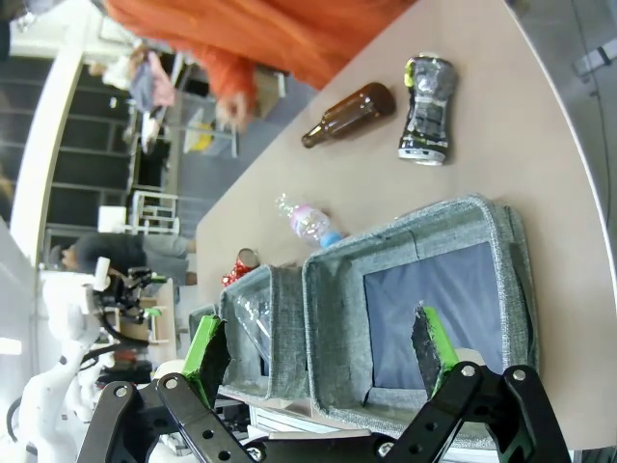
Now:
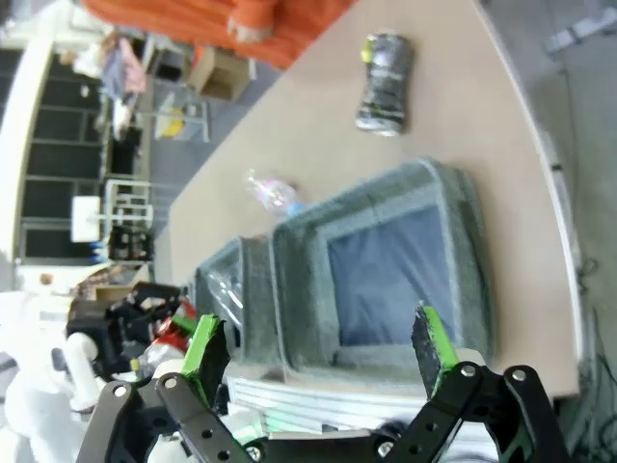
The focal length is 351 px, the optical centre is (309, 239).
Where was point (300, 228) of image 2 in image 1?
[334, 259]
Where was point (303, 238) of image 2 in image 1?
[337, 270]
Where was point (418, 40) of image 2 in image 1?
[462, 65]
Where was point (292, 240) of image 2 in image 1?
[326, 272]
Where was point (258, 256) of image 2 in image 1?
[289, 286]
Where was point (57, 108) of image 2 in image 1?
[85, 118]
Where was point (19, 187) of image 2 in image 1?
[45, 194]
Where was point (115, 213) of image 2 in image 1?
[141, 224]
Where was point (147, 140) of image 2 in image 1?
[176, 153]
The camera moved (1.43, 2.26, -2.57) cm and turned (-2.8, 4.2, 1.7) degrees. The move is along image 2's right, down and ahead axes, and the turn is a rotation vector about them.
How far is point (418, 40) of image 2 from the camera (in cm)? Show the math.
Match in image 1: (462, 65)
Lens distortion: too large to triangulate
Depth ≈ 39.6 cm
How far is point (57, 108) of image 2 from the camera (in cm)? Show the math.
Match in image 1: (85, 118)
Lens distortion: too large to triangulate
Depth ≈ 454.7 cm
